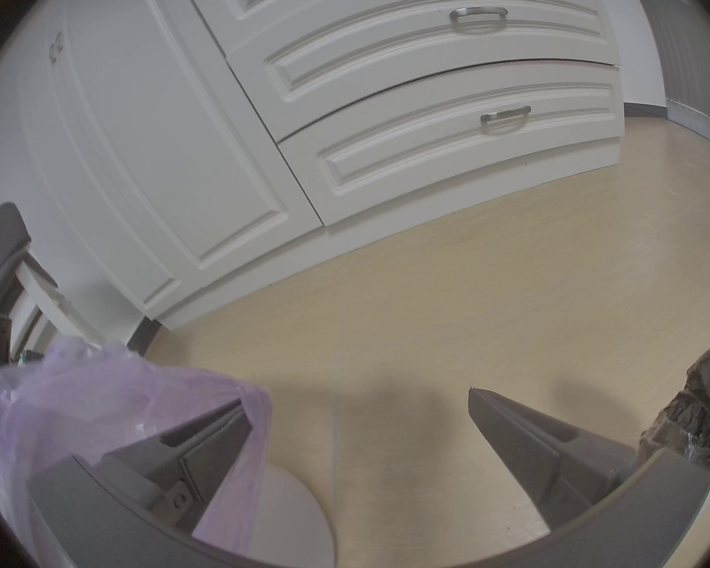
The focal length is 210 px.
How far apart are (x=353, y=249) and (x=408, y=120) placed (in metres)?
0.279

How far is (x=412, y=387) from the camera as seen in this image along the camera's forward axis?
0.702ft

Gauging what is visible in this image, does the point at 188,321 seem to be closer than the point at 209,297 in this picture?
No

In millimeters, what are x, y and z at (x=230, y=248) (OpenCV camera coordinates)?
(-290, -82, 457)

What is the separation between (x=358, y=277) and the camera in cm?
39.9

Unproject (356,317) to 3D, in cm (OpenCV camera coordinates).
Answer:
(0.2, 5.2, 32.9)

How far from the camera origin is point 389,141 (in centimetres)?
31.9

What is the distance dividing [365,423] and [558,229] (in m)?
0.405

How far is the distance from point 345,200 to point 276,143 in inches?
6.33

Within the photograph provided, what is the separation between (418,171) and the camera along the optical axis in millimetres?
351

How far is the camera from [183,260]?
0.471 metres

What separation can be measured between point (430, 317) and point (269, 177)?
363 mm

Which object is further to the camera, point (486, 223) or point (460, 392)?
point (486, 223)

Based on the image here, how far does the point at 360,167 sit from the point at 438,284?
240 mm

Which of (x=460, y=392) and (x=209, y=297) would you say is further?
(x=209, y=297)

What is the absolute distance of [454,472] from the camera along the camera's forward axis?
135 millimetres

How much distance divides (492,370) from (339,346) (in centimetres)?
20.1

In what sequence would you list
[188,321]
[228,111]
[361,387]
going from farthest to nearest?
[188,321]
[228,111]
[361,387]

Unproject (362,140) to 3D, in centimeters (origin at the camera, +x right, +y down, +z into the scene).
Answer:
(1.0, -24.1, 32.1)

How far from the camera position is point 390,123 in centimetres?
30.2

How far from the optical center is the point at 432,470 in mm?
145

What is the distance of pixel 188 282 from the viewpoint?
51.9 cm

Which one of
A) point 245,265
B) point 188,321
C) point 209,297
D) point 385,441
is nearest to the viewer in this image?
point 385,441
